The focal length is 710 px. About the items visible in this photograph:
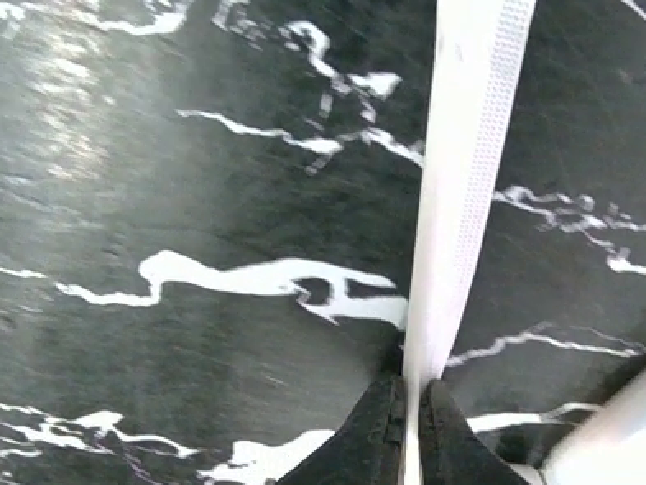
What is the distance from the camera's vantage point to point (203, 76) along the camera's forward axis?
114 mm

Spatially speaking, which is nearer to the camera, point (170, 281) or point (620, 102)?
point (620, 102)

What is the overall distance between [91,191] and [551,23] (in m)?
0.079

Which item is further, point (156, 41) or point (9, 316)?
point (9, 316)

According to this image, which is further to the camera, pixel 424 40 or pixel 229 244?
pixel 229 244

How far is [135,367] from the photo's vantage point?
15.0 cm

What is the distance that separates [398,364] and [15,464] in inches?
3.69

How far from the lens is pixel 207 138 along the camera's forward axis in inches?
4.70

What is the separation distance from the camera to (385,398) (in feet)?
0.406

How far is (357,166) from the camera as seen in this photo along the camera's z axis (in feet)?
0.393

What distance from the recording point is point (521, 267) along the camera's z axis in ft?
0.421

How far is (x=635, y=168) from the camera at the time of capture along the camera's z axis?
11.5cm

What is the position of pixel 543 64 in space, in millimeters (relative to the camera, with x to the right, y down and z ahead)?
(34, -27, 107)

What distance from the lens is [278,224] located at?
0.128 meters

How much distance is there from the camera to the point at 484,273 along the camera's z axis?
130 millimetres

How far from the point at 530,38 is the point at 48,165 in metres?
0.080

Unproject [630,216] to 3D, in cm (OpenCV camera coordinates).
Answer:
(5.4, -0.5, 12.0)

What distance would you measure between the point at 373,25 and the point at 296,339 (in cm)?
6.3

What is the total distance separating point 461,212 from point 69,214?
0.221 feet

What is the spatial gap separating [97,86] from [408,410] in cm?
7.5

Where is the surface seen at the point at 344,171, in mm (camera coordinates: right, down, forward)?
(4, -12, 121)
